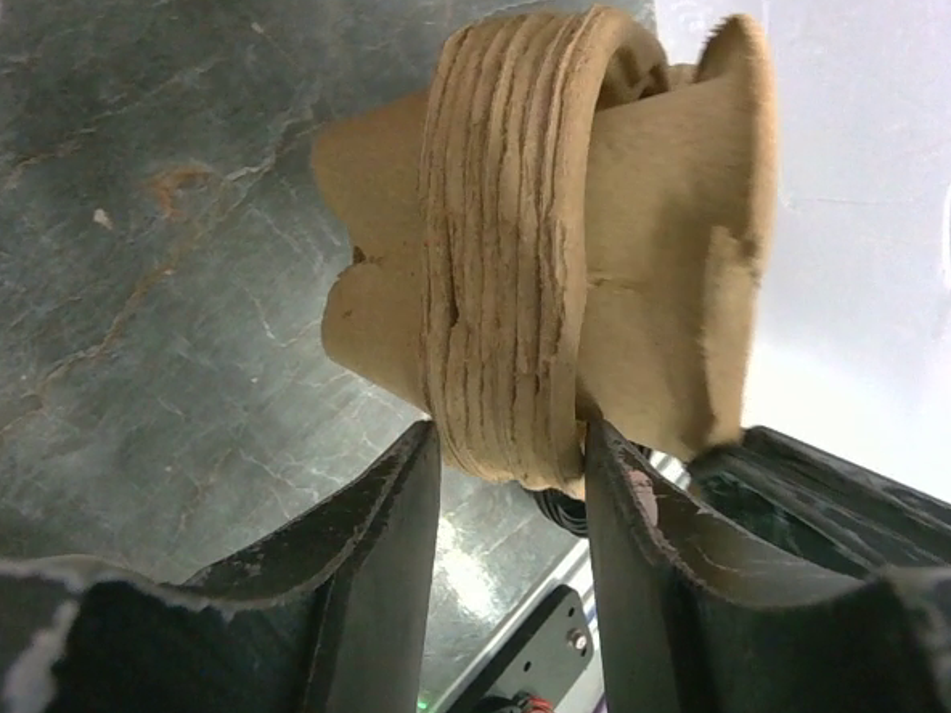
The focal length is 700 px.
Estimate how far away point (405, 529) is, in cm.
10.0
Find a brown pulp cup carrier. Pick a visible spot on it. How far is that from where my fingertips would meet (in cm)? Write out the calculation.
Where the fingertips would meet: at (509, 437), depth ≈ 14.9 cm
Brown pulp cup carrier: at (548, 195), depth ≈ 12.3 cm
Forward = object depth - fingertip depth = 12.3 - 14.9 = -2.6 cm
Right of the fingertips ≈ 0.7 cm
Down from the fingertips ≈ -4.6 cm
Total distance = √(forward² + right² + down²) = √((-2.6)² + 0.7² + (-4.6)²) = 5.3 cm
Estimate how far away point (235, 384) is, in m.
0.228
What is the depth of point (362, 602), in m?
0.073
